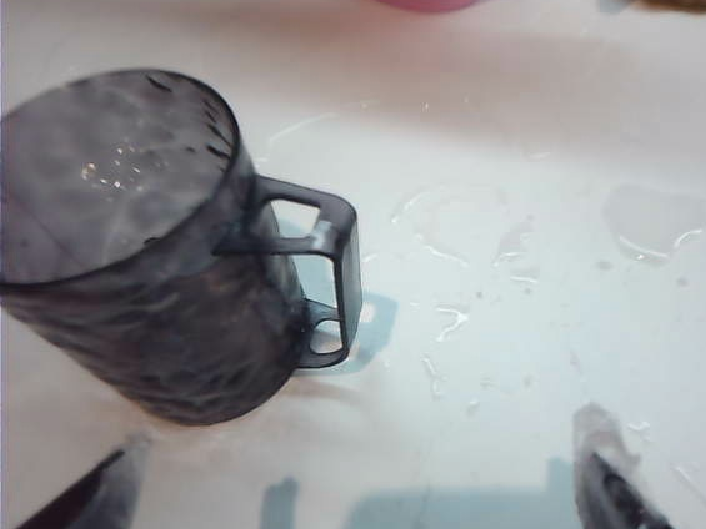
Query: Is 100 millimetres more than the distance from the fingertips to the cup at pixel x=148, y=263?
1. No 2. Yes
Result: 2
